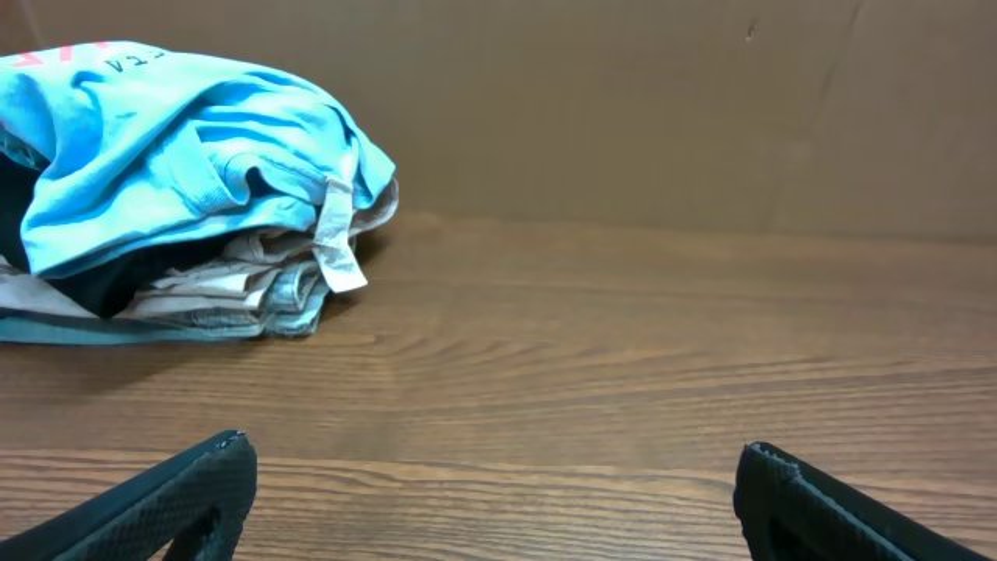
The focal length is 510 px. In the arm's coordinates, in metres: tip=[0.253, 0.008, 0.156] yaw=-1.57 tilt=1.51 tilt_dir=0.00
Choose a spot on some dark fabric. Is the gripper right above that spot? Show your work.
Dark fabric: at (102, 289)
Spot straight below the gripper: below the picture
Gap right in the picture ~ -0.224 m
Gap up in the picture ~ 0.181 m
Picture right, in the arm's axes = (cos(yaw), sin(yaw)) = (cos(-1.57), sin(-1.57)) = (0.001, -1.000)
Picture up, in the arm's axes = (-sin(yaw), cos(yaw)) = (1.000, 0.001)
Move = gap right * picture right + gap up * picture up = -0.224 * (0.001, -1.000) + 0.181 * (1.000, 0.001) = (0.181, 0.224) m
Target = tip + move = (0.253, 0.008) + (0.181, 0.224) = (0.434, 0.232) m
Distance to move = sqrt(0.181**2 + 0.224**2) = 0.288 m
Lined up (within 0.02 m)? 0.288 >= 0.02, so no
